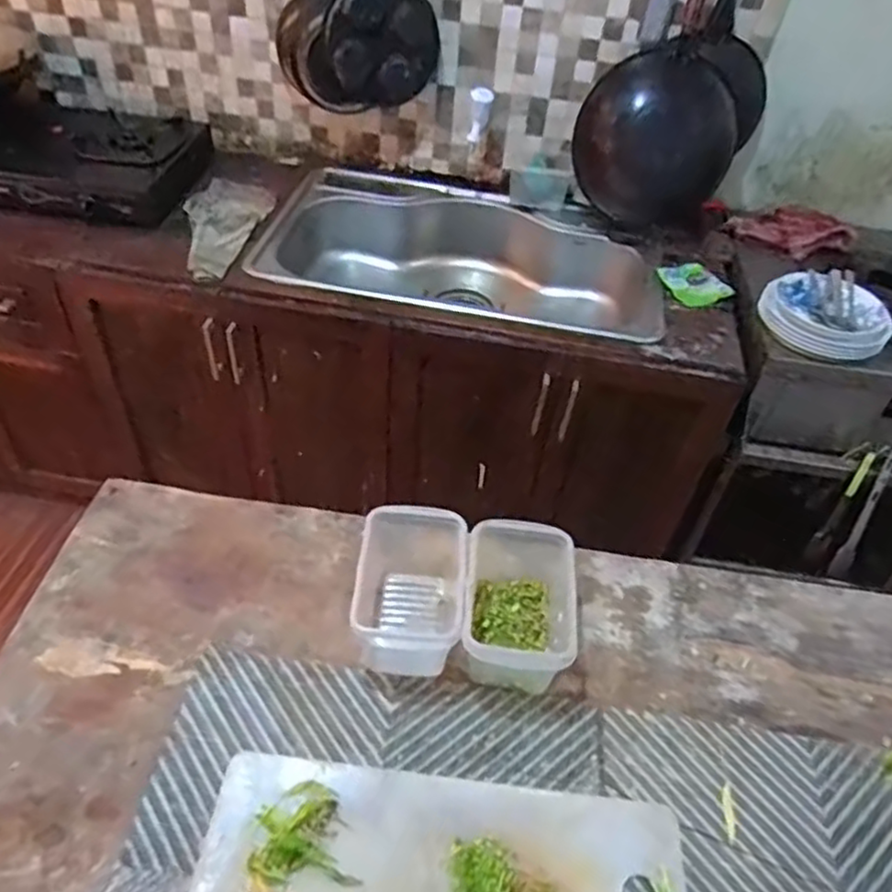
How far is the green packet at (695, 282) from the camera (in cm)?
147.5
